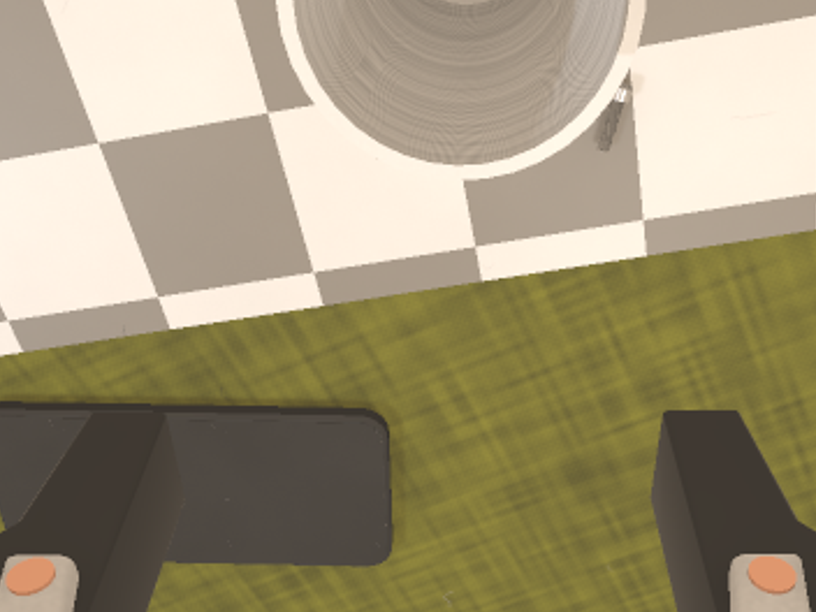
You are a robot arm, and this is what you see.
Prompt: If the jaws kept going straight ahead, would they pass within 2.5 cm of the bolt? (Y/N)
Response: N.

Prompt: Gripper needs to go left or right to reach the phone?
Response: left

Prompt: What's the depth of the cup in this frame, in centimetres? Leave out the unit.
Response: 24.9

